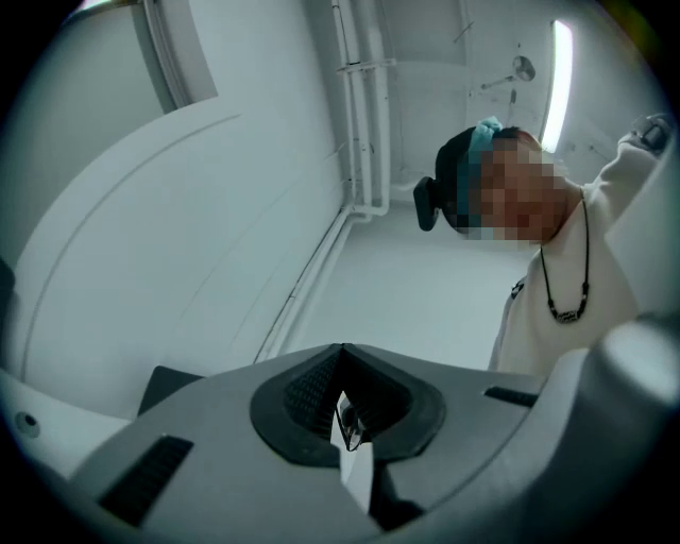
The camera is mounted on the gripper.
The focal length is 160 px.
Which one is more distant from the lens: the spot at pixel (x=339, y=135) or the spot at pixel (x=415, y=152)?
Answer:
I think the spot at pixel (x=415, y=152).
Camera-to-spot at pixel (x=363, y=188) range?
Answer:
The depth is 1.57 m.
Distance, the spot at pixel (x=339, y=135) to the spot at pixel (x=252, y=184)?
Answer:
Close to 1.11 m.
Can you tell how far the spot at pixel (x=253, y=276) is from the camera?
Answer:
0.76 m.
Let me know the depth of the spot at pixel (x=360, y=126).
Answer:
Estimated at 1.09 m.
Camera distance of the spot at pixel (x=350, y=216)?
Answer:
About 1.93 m.
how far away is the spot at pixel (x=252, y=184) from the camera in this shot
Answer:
It's roughly 0.64 m from the lens.
